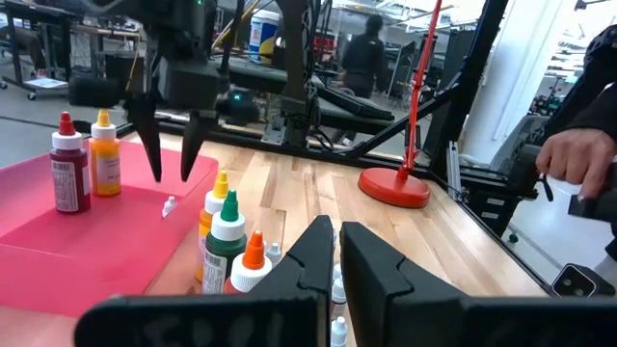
Please, the length of the red bottle near column 67, row 165?
Answer:
126 millimetres, roughly.
